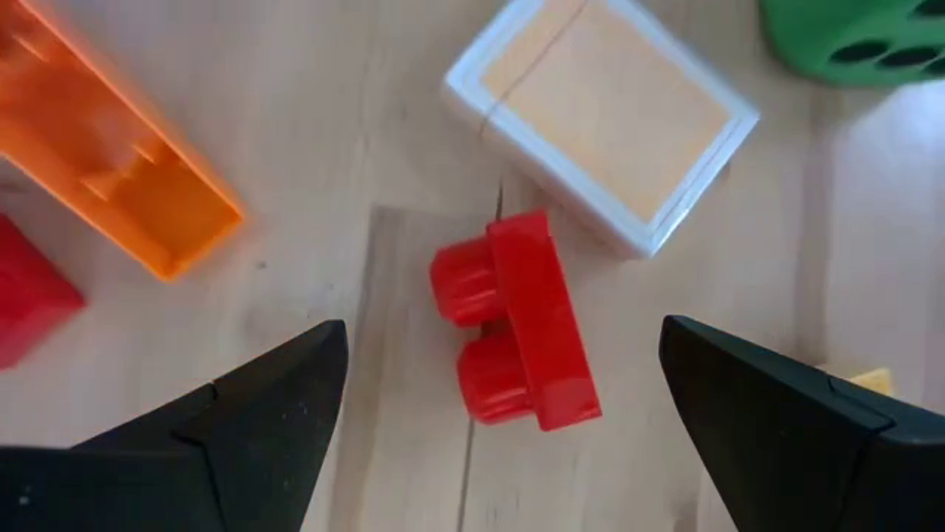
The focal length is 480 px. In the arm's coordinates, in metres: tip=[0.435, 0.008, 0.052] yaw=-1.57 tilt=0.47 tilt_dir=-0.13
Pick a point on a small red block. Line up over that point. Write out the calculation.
Small red block: at (514, 340)
Spot straight below the gripper: (496, 337)
Offset right in the image ≈ 0.005 m
Offset up in the image ≈ 0.000 m
Image right, in the arm's axes = (cos(yaw), sin(yaw)) = (cos(-1.57), sin(-1.57)) = (0.001, -1.000)
Image up, in the arm's axes = (-sin(yaw), cos(yaw)) = (1.000, 0.001)
Move = offset right * image right + offset up * image up = 0.005 * (0.001, -1.000) + 0.000 * (1.000, 0.001) = (0.000, -0.005) m
Target = tip + move = (0.435, 0.008) + (0.000, -0.005) = (0.435, 0.003) m
Distance to move = sqrt(0.000^2 + (-0.005)^2) = 0.005 m
Lined up before moving (within 0.02 m)? 0.005 < 0.02, so yes
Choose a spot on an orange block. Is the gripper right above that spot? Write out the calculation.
Orange block: at (120, 141)
Spot straight below the gripper: (496, 337)
Offset right in the image ≈ -0.107 m
Offset up in the image ≈ 0.055 m
Image right, in the arm's axes = (cos(yaw), sin(yaw)) = (cos(-1.57), sin(-1.57)) = (0.001, -1.000)
Image up, in the arm's axes = (-sin(yaw), cos(yaw)) = (1.000, 0.001)
Move = offset right * image right + offset up * image up = -0.107 * (0.001, -1.000) + 0.055 * (1.000, 0.001) = (0.055, 0.107) m
Target = tip + move = (0.435, 0.008) + (0.055, 0.107) = (0.490, 0.115) m
Distance to move = sqrt(0.055^2 + 0.107^2) = 0.120 m
Lined up (within 0.02 m)? 0.120 >= 0.02, so no
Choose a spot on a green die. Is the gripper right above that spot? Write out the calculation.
Green die: at (855, 36)
Spot straight below the gripper: (496, 337)
Offset right in the image ≈ 0.116 m
Offset up in the image ≈ 0.097 m
Image right, in the arm's axes = (cos(yaw), sin(yaw)) = (cos(-1.57), sin(-1.57)) = (0.001, -1.000)
Image up, in the arm's axes = (-sin(yaw), cos(yaw)) = (1.000, 0.001)
Move = offset right * image right + offset up * image up = 0.116 * (0.001, -1.000) + 0.097 * (1.000, 0.001) = (0.097, -0.116) m
Target = tip + move = (0.435, 0.008) + (0.097, -0.116) = (0.532, -0.108) m
Distance to move = sqrt(0.097^2 + (-0.116)^2) = 0.151 m
Lined up (within 0.02 m)? 0.151 >= 0.02, so no
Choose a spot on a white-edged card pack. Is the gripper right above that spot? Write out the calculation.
White-edged card pack: at (604, 120)
Spot straight below the gripper: (496, 337)
Offset right in the image ≈ 0.036 m
Offset up in the image ≈ 0.071 m
Image right, in the arm's axes = (cos(yaw), sin(yaw)) = (cos(-1.57), sin(-1.57)) = (0.001, -1.000)
Image up, in the arm's axes = (-sin(yaw), cos(yaw)) = (1.000, 0.001)
Move = offset right * image right + offset up * image up = 0.036 * (0.001, -1.000) + 0.071 * (1.000, 0.001) = (0.071, -0.036) m
Target = tip + move = (0.435, 0.008) + (0.071, -0.036) = (0.506, -0.028) m
Distance to move = sqrt(0.071^2 + (-0.036)^2) = 0.080 m
Lined up (within 0.02 m)? 0.080 >= 0.02, so no
